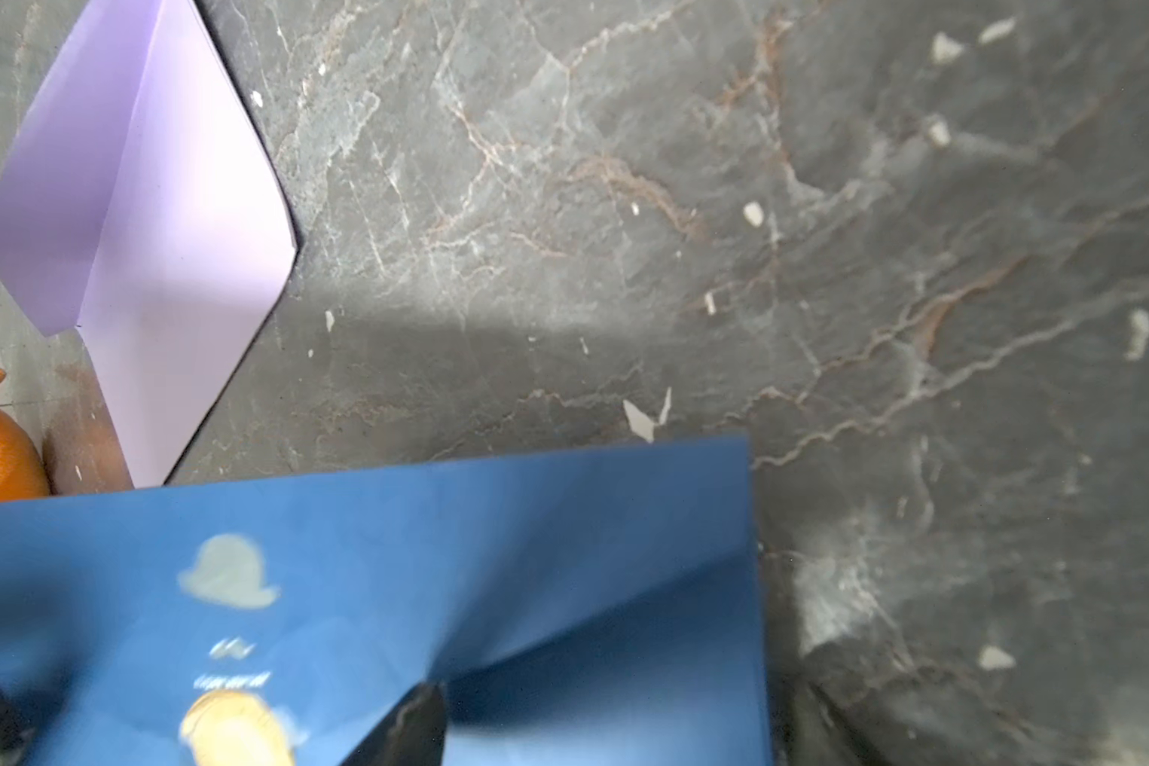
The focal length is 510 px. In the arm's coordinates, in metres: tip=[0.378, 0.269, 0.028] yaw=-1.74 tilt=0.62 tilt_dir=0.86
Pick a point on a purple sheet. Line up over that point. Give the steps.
Purple sheet: pixel (134, 239)
Going straight down, the gripper lands at: (666, 659)
Error right in the picture ~ -0.258 m
Error up in the picture ~ 0.101 m
Picture right, in the arm's axes = (cos(yaw), sin(yaw)) = (cos(-1.74), sin(-1.74)) = (-0.168, -0.986)
Picture up, in the arm's axes = (-sin(yaw), cos(yaw)) = (0.986, -0.168)
Move = error right * picture right + error up * picture up = -0.258 * (-0.168, -0.986) + 0.101 * (0.986, -0.168) = (0.143, 0.237) m
Target = tip + move = (0.378, 0.269) + (0.143, 0.237) = (0.521, 0.506) m
Distance to move = sqrt(0.143**2 + 0.237**2) = 0.277 m
Lined up to begin with (within 0.02 m)? 0.277 >= 0.02, so no
